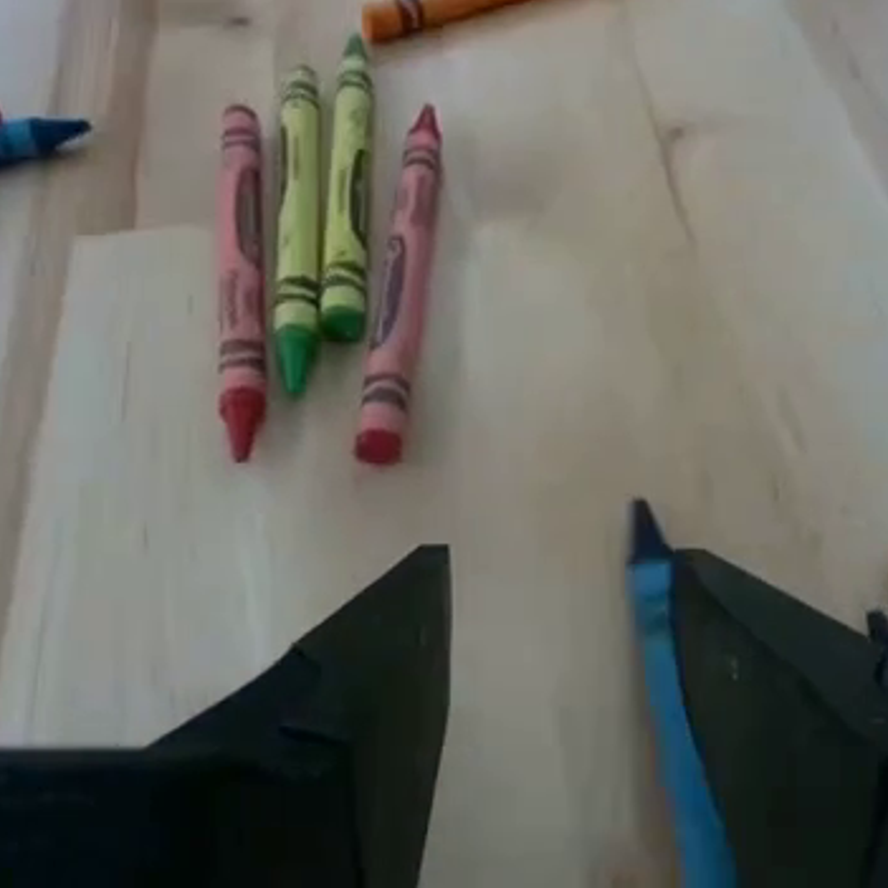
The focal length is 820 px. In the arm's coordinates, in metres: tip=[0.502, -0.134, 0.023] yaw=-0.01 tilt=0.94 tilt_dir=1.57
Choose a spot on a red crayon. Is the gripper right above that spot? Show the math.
Red crayon: at (408, 264)
Going straight down, the gripper lands at: (557, 643)
Error right in the picture ~ -0.027 m
Error up in the picture ~ 0.074 m
Picture right, in the arm's axes = (cos(yaw), sin(yaw)) = (cos(-0.01), sin(-0.01)) = (1.000, -0.010)
Picture up, in the arm's axes = (-sin(yaw), cos(yaw)) = (0.010, 1.000)
Move = error right * picture right + error up * picture up = -0.027 * (1.000, -0.010) + 0.074 * (0.010, 1.000) = (-0.026, 0.074) m
Goal = tip + move = (0.502, -0.134) + (-0.026, 0.074) = (0.476, -0.060) m
Length of the move = sqrt((-0.026)**2 + 0.074**2) = 0.078 m
Lined up (within 0.02 m)? 0.078 >= 0.02, so no
